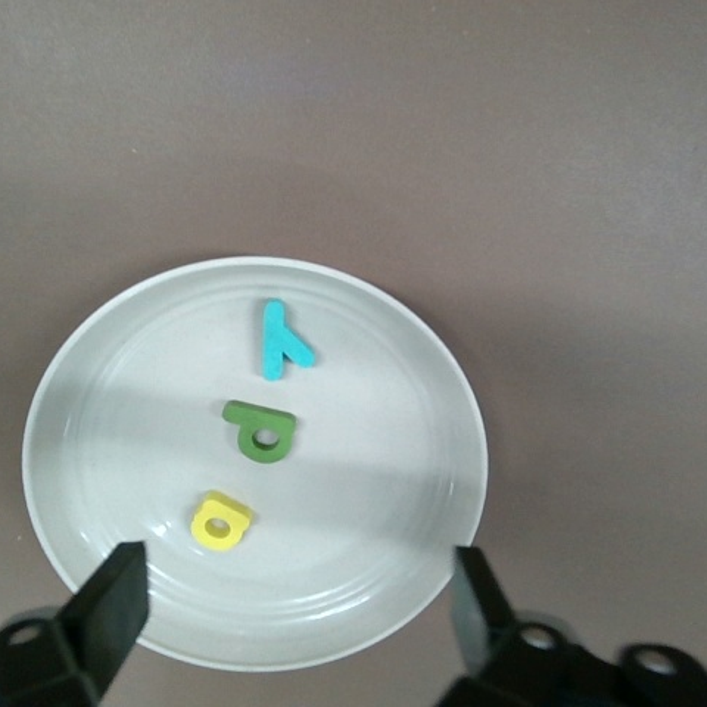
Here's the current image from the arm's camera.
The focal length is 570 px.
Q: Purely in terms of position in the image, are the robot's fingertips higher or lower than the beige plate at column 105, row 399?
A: lower
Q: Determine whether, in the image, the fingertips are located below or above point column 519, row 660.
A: above
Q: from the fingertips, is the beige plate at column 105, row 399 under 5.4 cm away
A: no
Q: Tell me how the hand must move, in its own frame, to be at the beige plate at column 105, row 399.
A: left by 9.1 cm, up by 3.1 cm and forward by 8.8 cm
